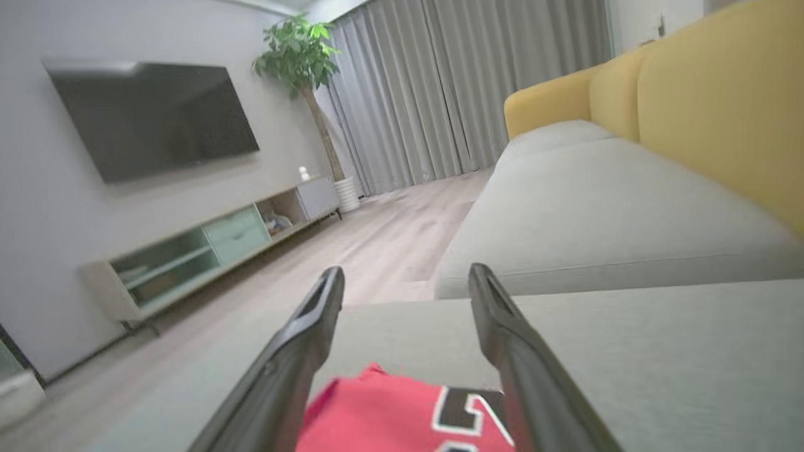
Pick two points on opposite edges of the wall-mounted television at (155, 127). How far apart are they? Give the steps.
True span ≈ 72.9 cm
Edge pixels: (140, 62), (165, 170)
Span in pixels = sqrt((165 - 140)^2 + (170 - 62)^2) = 111 px
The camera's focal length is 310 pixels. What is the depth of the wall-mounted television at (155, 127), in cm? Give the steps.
Depth = focal length * true span / span in pixels = 310 * 72.9 / 111 = 203.6 cm
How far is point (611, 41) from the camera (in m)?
2.632
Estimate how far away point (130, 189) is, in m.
1.881
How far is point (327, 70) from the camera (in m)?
2.998
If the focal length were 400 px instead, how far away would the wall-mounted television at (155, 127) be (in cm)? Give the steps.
Depth = focal length * true span / span in pixels = 400 * 72.9 / 111 = 262.7 cm
